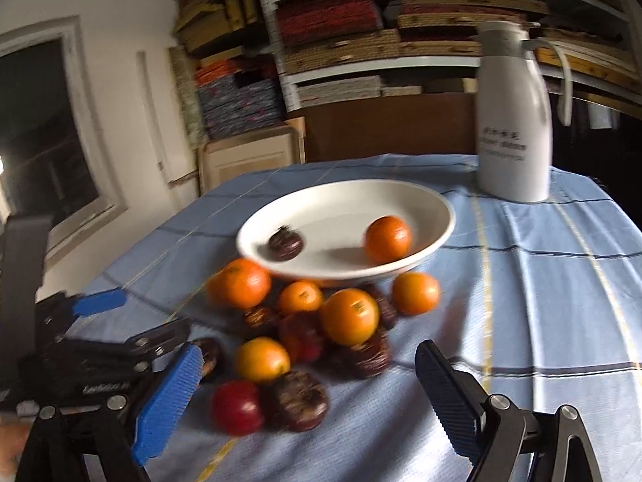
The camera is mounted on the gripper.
[request] Using clock directions with 12 straight ahead, is the blue checked cloth at (512, 287) nearer 3 o'clock or 9 o'clock for someone behind the camera facing the same way?
[reply] 3 o'clock
[request] To protect a centred gripper from the blue checked cloth at (512, 287), on which side should a bumper pad go, right or left?
[reply] Right
